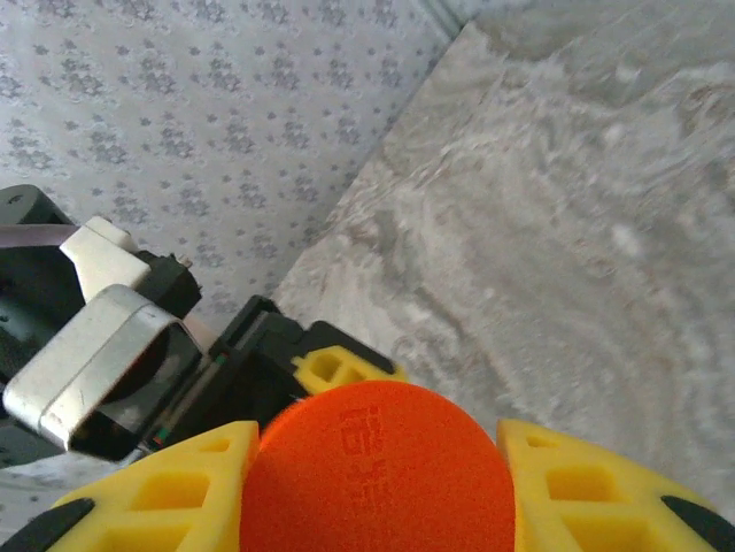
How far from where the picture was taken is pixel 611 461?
7.3 centimetres

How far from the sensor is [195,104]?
0.620 meters

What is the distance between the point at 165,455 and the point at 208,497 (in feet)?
0.049

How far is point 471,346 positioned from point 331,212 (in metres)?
0.448

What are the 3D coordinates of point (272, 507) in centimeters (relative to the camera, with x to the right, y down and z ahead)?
(-1.5, 3.7, 7.0)

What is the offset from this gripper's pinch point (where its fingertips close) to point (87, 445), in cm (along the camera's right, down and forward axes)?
(-8.0, 1.2, 3.1)

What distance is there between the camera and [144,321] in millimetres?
126

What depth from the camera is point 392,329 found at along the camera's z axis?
0.462 meters

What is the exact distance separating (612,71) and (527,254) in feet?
0.654

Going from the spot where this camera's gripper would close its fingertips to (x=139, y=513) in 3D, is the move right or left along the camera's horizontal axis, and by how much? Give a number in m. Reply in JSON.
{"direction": "left", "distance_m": 0.034}

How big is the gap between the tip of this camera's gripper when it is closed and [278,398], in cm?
10.8

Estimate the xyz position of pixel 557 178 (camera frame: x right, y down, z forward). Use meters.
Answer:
(0.169, -0.088, 0.401)

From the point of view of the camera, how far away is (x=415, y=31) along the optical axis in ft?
2.343

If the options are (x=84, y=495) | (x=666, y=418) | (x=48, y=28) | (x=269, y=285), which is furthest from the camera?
(x=269, y=285)

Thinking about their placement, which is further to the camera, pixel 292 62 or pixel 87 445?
pixel 292 62

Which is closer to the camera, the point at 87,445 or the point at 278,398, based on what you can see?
the point at 87,445

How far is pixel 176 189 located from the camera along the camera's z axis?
65.0cm

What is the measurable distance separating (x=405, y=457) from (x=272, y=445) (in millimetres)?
22

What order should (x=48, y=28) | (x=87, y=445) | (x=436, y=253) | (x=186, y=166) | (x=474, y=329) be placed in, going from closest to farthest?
(x=87, y=445) < (x=474, y=329) < (x=436, y=253) < (x=48, y=28) < (x=186, y=166)

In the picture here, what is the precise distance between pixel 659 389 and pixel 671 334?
0.036m

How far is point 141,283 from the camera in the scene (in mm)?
140

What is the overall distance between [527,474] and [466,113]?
1.798ft

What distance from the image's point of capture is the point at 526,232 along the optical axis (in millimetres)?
397

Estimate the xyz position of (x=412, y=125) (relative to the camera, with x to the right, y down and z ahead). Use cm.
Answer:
(6.3, -21.7, 64.5)

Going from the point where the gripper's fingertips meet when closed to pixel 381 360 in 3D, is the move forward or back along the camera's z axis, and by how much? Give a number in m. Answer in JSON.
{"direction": "forward", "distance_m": 0.084}

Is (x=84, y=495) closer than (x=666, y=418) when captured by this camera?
Yes

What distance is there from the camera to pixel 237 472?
2.88 inches
